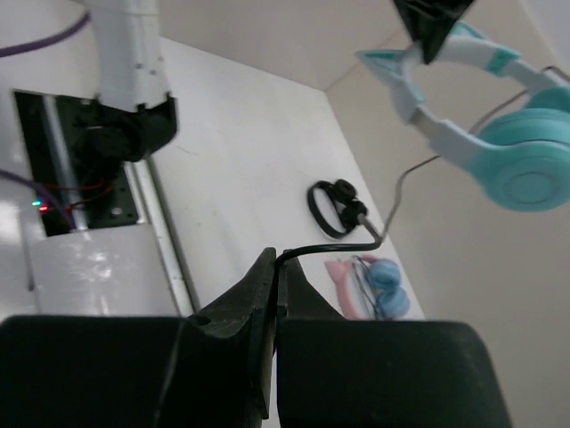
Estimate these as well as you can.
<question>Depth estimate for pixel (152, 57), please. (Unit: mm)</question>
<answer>374 millimetres</answer>
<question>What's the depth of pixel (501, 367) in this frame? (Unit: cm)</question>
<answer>88.9 centimetres</answer>
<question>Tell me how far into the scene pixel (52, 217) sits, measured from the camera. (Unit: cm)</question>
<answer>41.8 centimetres</answer>
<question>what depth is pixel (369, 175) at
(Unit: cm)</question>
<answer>108.0 centimetres</answer>
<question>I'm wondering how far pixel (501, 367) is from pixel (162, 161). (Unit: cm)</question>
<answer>94.8 centimetres</answer>
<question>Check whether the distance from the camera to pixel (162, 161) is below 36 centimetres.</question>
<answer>no</answer>
